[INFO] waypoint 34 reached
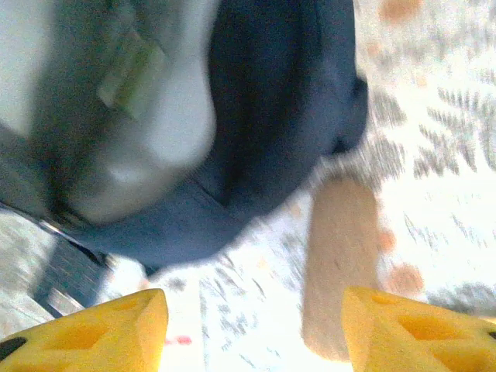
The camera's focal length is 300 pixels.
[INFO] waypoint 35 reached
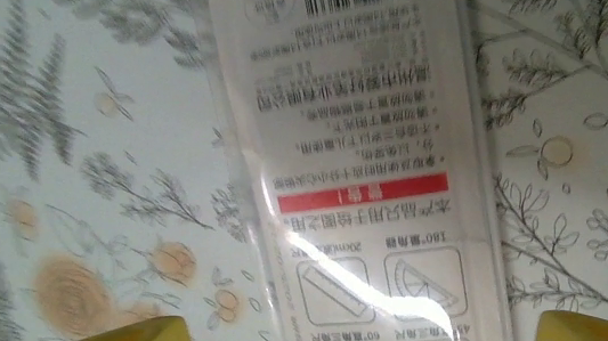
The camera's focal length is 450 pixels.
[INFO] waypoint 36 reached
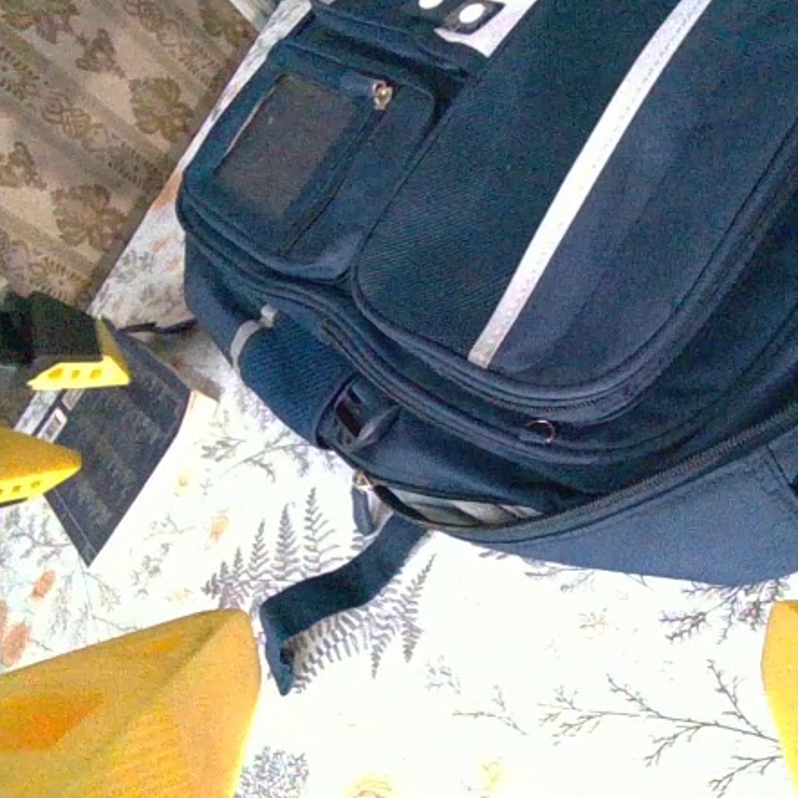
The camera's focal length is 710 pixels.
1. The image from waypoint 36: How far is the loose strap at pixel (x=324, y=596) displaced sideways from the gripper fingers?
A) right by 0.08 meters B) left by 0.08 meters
B
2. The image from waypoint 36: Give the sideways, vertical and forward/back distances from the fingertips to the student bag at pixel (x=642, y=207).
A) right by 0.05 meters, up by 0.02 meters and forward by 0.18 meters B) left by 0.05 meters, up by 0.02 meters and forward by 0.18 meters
A
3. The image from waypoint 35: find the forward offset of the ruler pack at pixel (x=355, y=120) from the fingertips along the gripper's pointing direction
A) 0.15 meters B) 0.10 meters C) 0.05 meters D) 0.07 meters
D
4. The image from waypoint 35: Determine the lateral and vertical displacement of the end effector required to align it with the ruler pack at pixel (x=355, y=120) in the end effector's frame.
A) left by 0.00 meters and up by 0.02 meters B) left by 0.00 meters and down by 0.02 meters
A
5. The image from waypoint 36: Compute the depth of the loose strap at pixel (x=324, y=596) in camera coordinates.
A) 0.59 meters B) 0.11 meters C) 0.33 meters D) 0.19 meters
C
